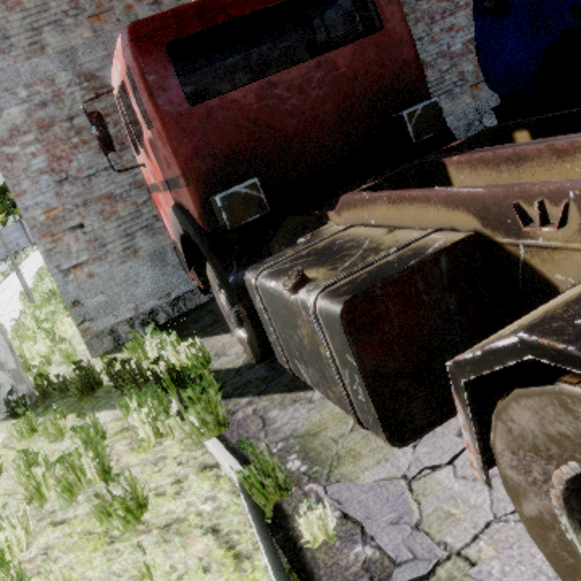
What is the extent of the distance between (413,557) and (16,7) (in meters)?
8.43

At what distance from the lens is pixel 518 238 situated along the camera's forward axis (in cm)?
254

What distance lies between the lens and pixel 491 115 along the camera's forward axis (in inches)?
422

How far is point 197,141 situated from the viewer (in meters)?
4.61

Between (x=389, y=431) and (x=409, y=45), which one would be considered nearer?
(x=389, y=431)

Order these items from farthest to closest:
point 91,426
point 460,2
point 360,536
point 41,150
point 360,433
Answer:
point 460,2 → point 41,150 → point 91,426 → point 360,433 → point 360,536

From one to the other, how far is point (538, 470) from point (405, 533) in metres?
1.21

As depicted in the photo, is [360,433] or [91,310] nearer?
[360,433]

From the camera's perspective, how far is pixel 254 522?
3358 mm

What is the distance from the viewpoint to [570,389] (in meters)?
1.75

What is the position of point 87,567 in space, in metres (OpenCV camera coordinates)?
(-1.46, 1.94, 3.69)

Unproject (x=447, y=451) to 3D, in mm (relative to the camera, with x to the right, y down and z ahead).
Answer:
(948, 984, 3557)

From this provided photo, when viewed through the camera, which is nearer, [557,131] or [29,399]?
[557,131]

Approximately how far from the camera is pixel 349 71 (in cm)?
513

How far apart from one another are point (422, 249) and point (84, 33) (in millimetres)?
7214

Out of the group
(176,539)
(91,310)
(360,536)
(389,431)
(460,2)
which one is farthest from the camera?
(460,2)

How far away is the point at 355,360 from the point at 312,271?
0.70 meters

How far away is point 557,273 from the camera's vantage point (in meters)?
2.46

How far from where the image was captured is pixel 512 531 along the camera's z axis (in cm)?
293

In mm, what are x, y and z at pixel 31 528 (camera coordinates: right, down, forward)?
(-2211, 1995, 4307)

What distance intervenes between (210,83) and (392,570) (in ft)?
24.8

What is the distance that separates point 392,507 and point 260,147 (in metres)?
3.20

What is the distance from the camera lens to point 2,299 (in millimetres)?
21070
